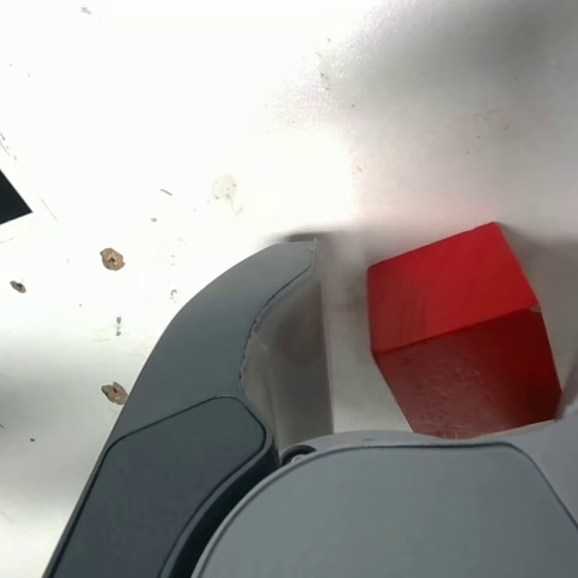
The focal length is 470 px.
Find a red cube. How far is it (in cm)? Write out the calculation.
Pixel: (460, 348)
Opposite edges: (379, 368), (541, 314)
Apparent size = √((541 - 379)² + (368 - 314)²) = 171 px
Physical size ≈ 3.9 cm
Distance = focal length · physical size / apparent size = 470 · 3.9 / 171 = 10.7 cm
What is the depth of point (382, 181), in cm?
12.9
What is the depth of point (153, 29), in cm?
11.1
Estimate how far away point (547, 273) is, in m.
0.141
